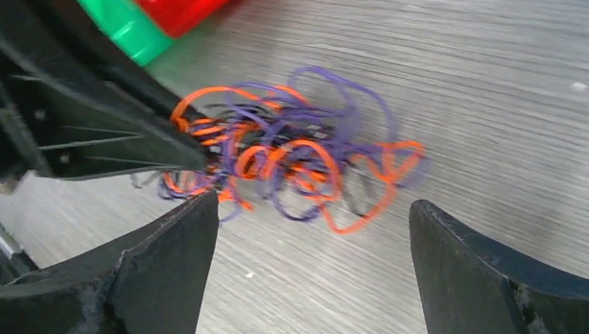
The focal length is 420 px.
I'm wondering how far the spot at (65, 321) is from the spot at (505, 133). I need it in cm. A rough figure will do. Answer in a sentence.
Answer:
The distance of the spot at (505, 133) from the spot at (65, 321) is about 19 centimetres.
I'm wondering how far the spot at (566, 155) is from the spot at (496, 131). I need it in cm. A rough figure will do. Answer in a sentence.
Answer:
The distance of the spot at (496, 131) from the spot at (566, 155) is about 3 centimetres.
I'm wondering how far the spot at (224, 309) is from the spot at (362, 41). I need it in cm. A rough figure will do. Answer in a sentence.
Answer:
The distance of the spot at (362, 41) from the spot at (224, 309) is about 20 centimetres.
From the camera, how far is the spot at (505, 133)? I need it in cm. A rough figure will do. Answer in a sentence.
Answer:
Along the camera's viewing axis, the spot at (505, 133) is 19 centimetres out.
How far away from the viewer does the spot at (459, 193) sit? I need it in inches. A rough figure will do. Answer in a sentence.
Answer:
The spot at (459, 193) is at a depth of 8 inches.
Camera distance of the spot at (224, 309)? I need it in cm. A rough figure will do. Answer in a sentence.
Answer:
Looking through the camera, the spot at (224, 309) is about 29 centimetres away.
